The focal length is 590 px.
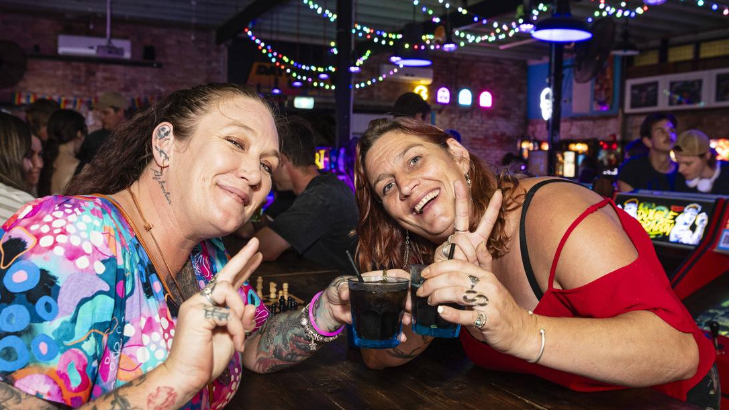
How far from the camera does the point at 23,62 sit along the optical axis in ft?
33.0

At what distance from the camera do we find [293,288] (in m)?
2.59

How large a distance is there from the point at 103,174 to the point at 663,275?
140 cm

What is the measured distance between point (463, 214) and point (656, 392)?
2.15 feet

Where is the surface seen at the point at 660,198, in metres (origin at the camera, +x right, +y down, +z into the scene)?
(1.64, -0.03, 3.31)

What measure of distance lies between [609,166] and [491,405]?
12019 millimetres

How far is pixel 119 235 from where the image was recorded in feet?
3.68

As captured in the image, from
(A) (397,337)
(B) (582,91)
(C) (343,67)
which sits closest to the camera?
(A) (397,337)

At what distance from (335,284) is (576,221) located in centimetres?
62

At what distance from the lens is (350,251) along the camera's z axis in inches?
125

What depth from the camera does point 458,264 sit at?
1.23 meters

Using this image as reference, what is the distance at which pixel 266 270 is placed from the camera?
121 inches

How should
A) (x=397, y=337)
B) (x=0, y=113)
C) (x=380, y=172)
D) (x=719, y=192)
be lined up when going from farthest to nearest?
(x=719, y=192) → (x=0, y=113) → (x=380, y=172) → (x=397, y=337)

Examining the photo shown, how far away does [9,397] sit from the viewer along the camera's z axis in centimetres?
91

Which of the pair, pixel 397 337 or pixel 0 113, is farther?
pixel 0 113

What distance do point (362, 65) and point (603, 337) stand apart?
39.3ft

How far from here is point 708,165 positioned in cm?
437

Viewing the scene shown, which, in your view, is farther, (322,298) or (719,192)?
(719,192)

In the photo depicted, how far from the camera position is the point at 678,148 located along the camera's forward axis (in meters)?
4.37

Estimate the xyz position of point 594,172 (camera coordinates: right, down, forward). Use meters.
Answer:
(4.17, -0.60, 10.82)

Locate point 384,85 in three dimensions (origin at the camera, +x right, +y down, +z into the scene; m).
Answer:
(0.45, -2.75, 13.56)

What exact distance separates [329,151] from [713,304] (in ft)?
21.1

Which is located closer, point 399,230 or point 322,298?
point 322,298
